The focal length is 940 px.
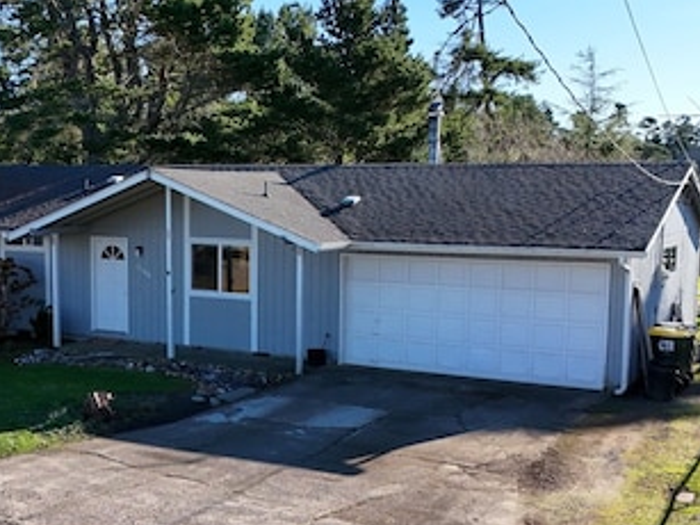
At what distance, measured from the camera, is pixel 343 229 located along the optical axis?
54.0 feet

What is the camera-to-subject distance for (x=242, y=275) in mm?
16705

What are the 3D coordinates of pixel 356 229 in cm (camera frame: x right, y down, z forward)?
(10, -57, 1638)

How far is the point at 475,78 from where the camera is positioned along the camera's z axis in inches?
1573

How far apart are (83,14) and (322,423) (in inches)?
994

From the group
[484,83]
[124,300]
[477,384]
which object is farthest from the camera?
[484,83]

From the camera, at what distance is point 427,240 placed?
607 inches

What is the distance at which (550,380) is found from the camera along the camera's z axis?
15011 millimetres

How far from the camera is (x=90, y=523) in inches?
317

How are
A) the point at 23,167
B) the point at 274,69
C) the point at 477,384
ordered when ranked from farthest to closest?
the point at 274,69, the point at 23,167, the point at 477,384

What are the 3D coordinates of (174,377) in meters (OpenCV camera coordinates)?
(-2.87, 1.88, 15.02)

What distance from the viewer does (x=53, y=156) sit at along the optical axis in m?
32.0

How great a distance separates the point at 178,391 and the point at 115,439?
9.05 feet

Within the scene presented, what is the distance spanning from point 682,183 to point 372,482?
29.9 feet

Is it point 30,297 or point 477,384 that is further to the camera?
point 30,297

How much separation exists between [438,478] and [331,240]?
6027 mm

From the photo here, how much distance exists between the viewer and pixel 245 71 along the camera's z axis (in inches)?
1165

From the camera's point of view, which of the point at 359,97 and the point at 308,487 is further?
the point at 359,97

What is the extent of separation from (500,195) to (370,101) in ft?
49.9

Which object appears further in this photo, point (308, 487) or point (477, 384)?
point (477, 384)

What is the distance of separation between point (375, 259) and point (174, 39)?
1664 centimetres

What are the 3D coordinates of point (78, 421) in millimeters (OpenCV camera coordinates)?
(-3523, 2058, 11805)

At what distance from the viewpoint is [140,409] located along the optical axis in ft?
40.7
